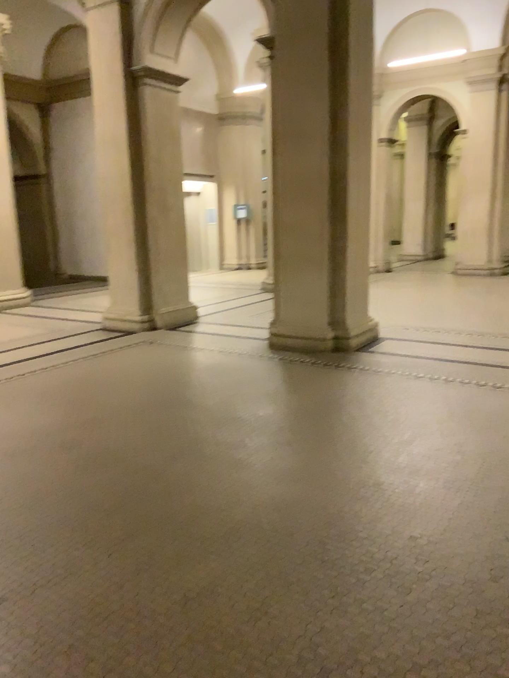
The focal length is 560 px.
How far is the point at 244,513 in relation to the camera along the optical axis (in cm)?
268

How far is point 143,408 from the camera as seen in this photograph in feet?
13.8

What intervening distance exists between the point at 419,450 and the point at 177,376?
7.60 ft

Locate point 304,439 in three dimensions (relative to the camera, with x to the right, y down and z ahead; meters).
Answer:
(0.33, 0.69, 3.58)

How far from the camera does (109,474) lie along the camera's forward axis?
3135mm

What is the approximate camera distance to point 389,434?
3633 millimetres

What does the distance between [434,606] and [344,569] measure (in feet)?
1.19

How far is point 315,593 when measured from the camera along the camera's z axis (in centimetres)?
210

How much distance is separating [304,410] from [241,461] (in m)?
0.96

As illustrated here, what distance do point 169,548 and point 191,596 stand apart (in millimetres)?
338

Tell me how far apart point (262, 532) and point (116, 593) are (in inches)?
27.0

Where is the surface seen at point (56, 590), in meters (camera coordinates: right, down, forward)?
(-0.76, 0.99, 2.16)

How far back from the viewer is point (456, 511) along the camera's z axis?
8.71 feet

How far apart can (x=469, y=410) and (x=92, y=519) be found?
2676mm

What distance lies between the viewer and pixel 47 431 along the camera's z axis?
380cm

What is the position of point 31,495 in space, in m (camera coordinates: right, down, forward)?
(-1.15, 0.85, 2.92)

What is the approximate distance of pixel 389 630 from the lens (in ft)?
6.24

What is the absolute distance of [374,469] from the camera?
3.14m
